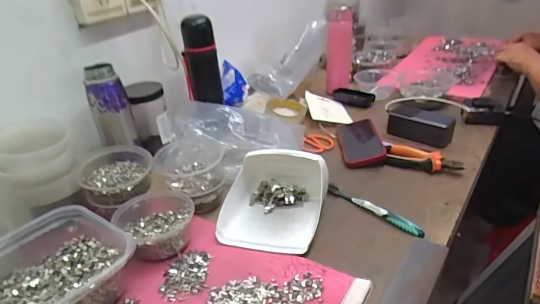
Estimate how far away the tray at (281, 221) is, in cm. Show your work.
Opposite edges: (222, 202), (323, 202)
Actual size across the view ≈ 16.0 cm
Size in the image = 323 - 222 = 101 px
Focal length ≈ 380 px
Distance = focal length · actual size / size in the image = 380 · 16.0 / 101 = 60.2 cm
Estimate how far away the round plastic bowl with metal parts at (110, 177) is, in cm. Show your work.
Opposite edges: (77, 177), (151, 177)
Actual size across the view ≈ 11.9 cm
Size in the image = 151 - 77 = 74 px
Distance = focal length · actual size / size in the image = 380 · 11.9 / 74 = 61.1 cm
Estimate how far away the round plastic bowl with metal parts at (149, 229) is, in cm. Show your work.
Opposite edges: (110, 219), (192, 219)
Actual size across the view ≈ 12.4 cm
Size in the image = 192 - 110 = 82 px
Distance = focal length · actual size / size in the image = 380 · 12.4 / 82 = 57.5 cm
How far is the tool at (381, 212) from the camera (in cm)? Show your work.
Opposite edges: (328, 186), (424, 235)
Actual size across the view ≈ 17.7 cm
Size in the image = √((424 - 328)² + (235 - 186)²) = 108 px
Distance = focal length · actual size / size in the image = 380 · 17.7 / 108 = 62.3 cm
